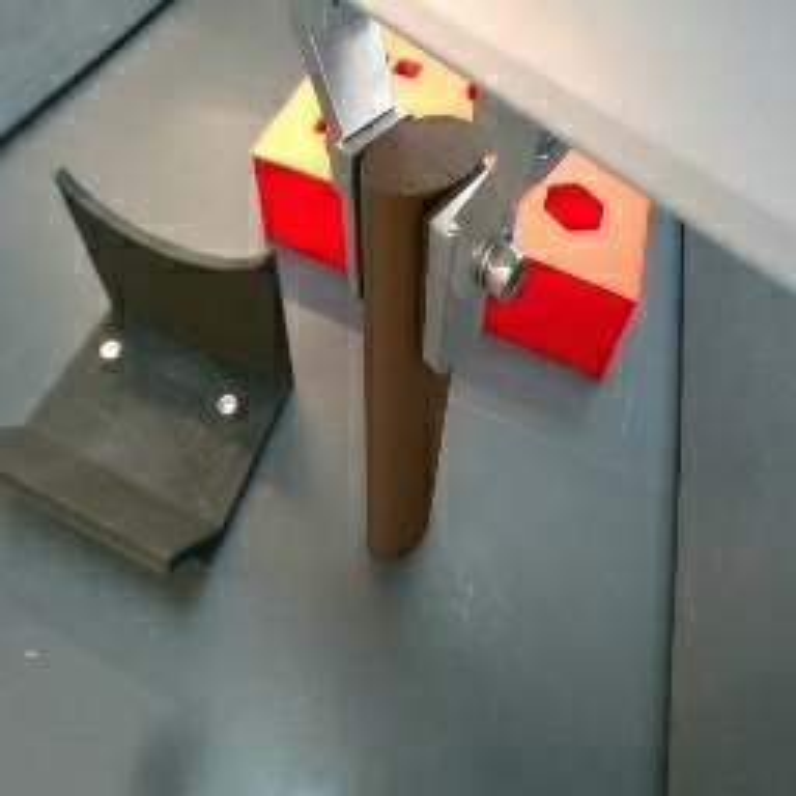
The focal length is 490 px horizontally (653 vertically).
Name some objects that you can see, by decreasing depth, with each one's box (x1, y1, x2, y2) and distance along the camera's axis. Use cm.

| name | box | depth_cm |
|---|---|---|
| red block | [252, 31, 650, 376] | 28.9 |
| black plastic bracket | [0, 171, 292, 572] | 24.9 |

